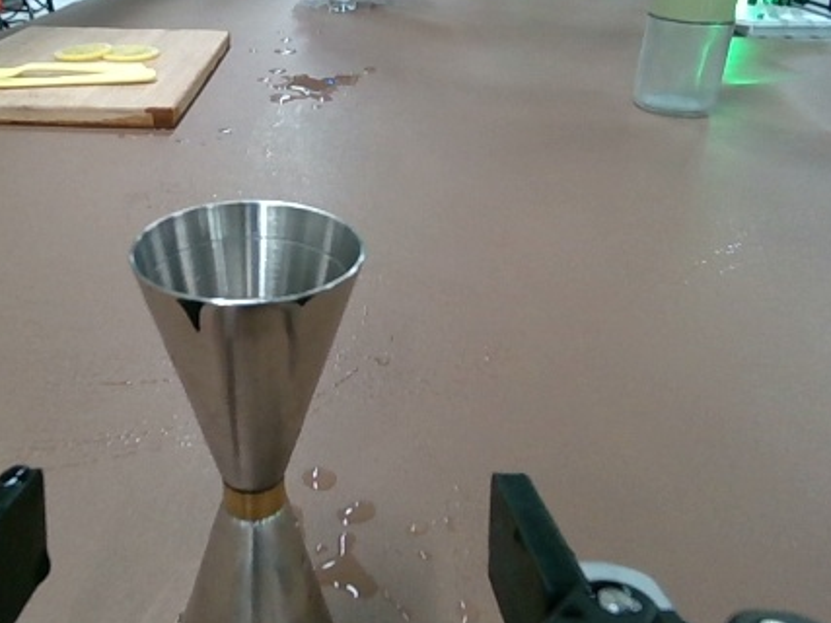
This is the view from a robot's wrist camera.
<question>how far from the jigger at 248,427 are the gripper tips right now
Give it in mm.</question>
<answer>Around 19mm, I'd say.</answer>
